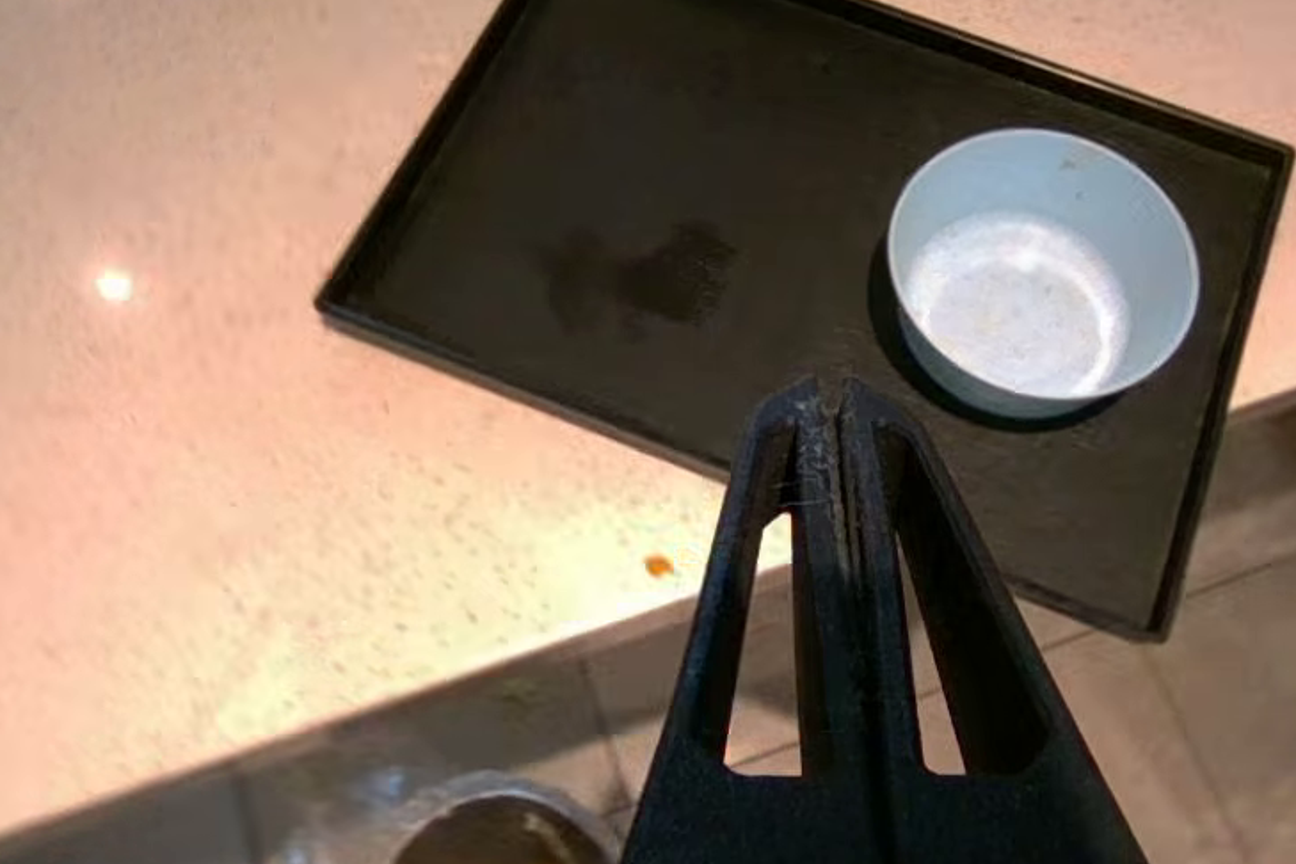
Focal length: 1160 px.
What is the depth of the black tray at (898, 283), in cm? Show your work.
True size ≈ 36.0 cm
Edge pixels: (429, 120), (1227, 398)
Apparent size = √((1227 − 429)² + (398 − 120)²) = 845 px
Depth = focal length × true size / apparent size = 1160 × 36.0 / 845 = 49.4 cm
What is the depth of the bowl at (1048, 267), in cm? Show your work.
True size ≈ 11.7 cm
Edge pixels: (898, 305), (1188, 233)
Apparent size = √((1188 − 898)² + (305 − 233)²) = 299 px
Depth = focal length × true size / apparent size = 1160 × 11.7 / 299 = 45.4 cm
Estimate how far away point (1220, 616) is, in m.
1.320
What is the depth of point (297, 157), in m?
0.505
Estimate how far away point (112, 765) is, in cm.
41.1
